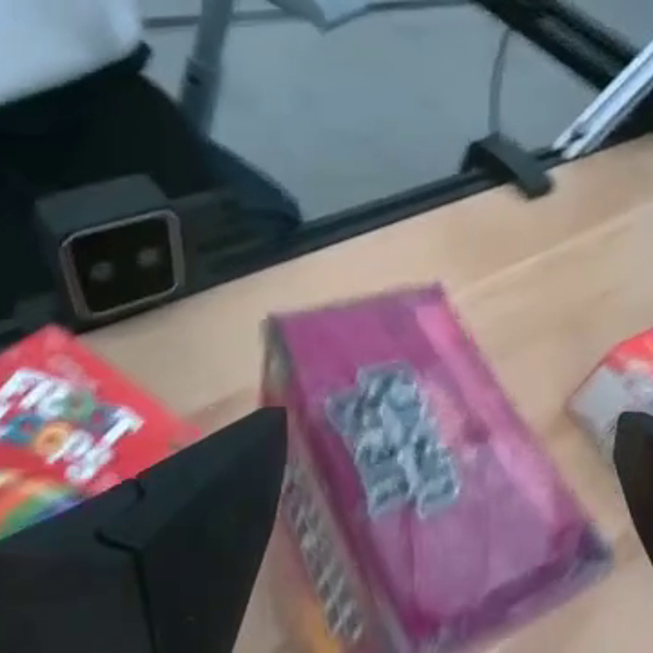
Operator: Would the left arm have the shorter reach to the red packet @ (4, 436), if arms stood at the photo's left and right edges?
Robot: Yes
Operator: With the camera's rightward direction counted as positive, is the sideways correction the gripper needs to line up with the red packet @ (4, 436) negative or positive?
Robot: Negative
